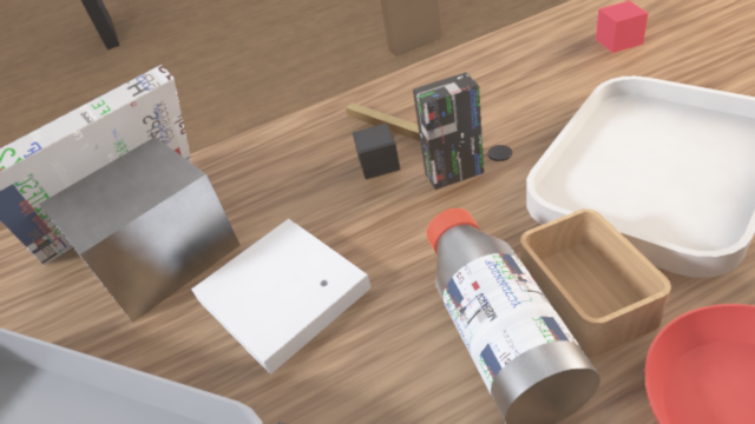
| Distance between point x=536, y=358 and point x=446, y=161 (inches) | 7.1 |
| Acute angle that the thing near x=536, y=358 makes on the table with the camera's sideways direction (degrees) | 73 |
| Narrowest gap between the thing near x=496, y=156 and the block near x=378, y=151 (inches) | 2.6 |
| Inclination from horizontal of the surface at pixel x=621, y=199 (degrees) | 0 |
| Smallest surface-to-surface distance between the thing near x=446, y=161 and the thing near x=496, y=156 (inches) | 0.4 |
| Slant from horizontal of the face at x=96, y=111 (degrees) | 29 |
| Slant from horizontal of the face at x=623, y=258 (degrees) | 90 |
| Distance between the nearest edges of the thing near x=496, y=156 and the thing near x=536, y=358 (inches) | 3.5 |
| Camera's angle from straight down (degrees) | 47 |
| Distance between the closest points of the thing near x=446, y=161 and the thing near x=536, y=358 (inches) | 2.4 |
